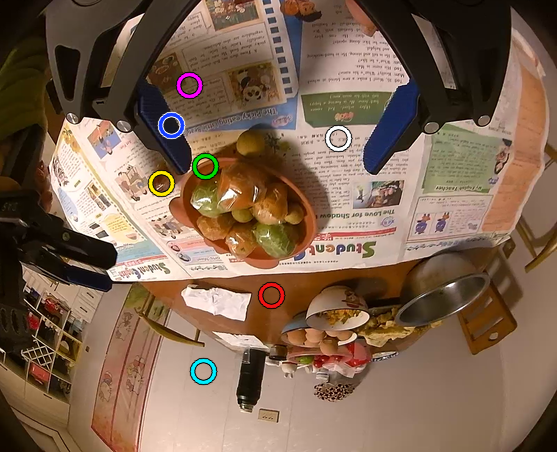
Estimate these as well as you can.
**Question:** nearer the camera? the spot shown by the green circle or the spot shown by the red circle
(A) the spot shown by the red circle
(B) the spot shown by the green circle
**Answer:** B

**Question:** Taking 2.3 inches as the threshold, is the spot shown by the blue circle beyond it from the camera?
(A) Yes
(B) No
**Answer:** A

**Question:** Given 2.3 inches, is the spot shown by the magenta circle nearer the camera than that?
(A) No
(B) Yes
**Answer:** A

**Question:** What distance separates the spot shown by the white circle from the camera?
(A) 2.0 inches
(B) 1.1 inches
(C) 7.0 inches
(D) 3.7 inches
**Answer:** C

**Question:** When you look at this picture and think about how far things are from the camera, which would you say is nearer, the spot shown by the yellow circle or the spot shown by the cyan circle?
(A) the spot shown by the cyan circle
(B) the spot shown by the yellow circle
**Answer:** B

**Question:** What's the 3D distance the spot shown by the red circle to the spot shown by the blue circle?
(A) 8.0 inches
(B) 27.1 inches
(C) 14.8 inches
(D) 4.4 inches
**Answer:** C

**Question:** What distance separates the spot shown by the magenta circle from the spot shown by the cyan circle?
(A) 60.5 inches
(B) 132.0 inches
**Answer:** A

